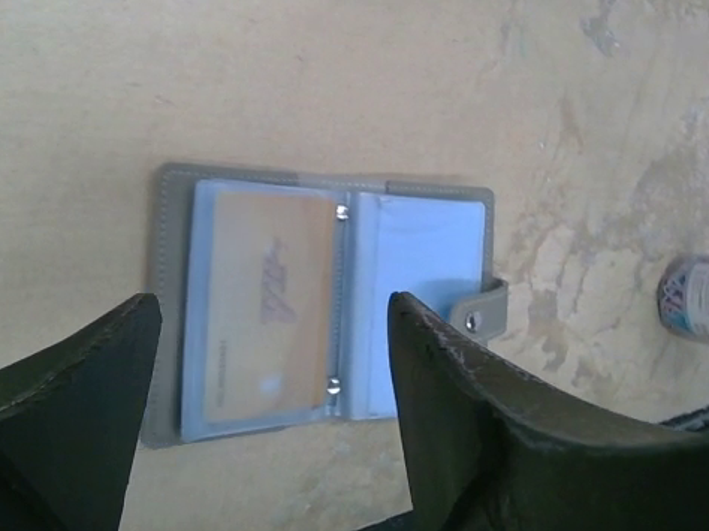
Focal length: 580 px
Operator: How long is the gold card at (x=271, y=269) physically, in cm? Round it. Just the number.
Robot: 8
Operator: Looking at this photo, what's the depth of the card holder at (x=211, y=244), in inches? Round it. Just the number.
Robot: 8
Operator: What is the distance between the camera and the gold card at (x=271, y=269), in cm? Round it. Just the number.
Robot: 22
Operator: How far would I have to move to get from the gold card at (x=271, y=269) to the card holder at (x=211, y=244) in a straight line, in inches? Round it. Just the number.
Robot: 1
